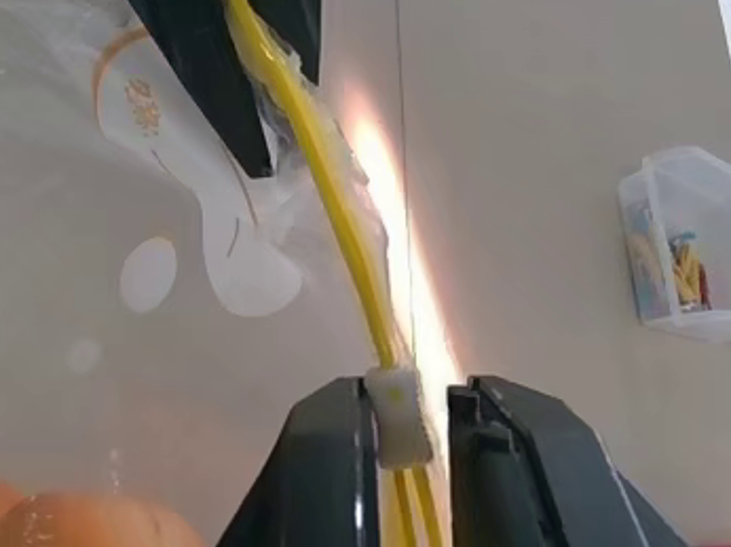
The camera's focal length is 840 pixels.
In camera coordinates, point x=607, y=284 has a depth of 18.1 in.
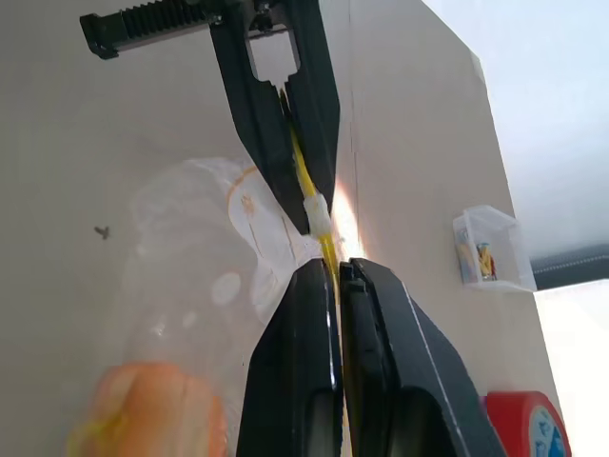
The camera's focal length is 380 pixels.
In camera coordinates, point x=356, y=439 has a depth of 2.6 in.
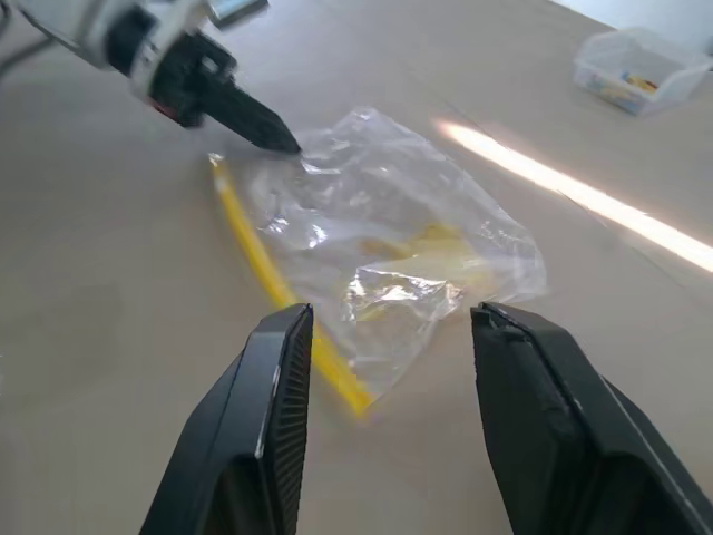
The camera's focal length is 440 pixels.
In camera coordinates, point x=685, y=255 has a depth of 11.8 in.
